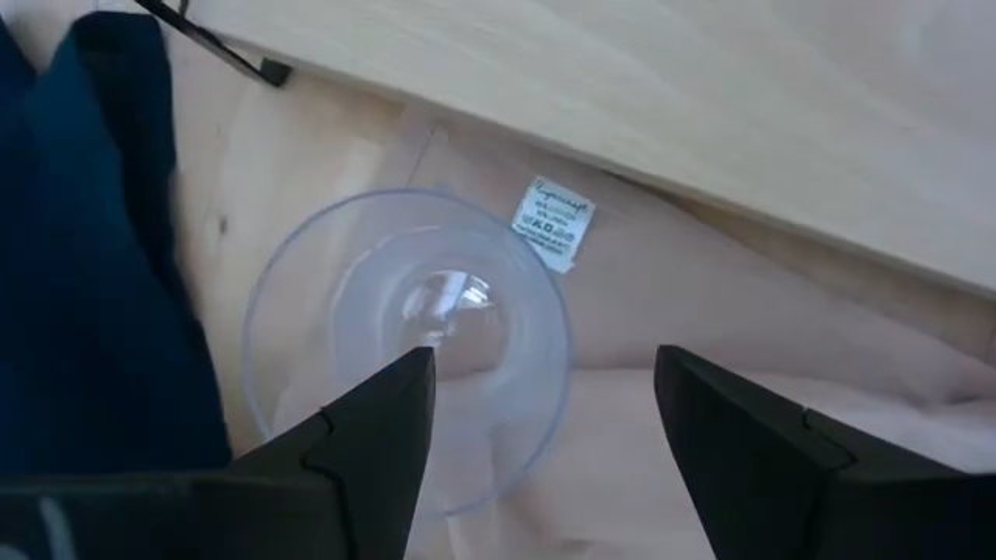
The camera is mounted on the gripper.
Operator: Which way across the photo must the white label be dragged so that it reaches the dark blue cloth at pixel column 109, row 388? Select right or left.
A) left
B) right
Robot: A
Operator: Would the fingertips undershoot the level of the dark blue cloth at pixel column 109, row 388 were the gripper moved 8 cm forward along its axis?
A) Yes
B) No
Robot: B
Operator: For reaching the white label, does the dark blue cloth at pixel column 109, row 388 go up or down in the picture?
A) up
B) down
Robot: A
